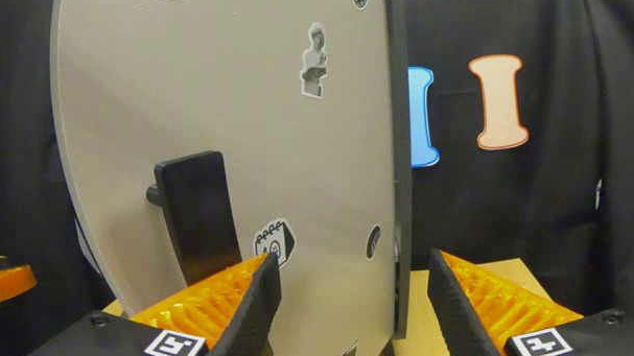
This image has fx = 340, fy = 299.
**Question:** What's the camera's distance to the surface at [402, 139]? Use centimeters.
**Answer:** Somewhere near 40.8 centimeters.

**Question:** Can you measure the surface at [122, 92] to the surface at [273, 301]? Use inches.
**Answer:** Approximately 4.8 inches.

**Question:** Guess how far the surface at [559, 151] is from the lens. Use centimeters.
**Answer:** 81.3 centimeters.

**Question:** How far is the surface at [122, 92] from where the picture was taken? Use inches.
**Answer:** It's about 4.8 inches away.

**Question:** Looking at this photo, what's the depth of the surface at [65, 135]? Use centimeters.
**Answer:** Estimated at 10.4 centimeters.

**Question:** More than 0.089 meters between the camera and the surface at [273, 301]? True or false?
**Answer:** True

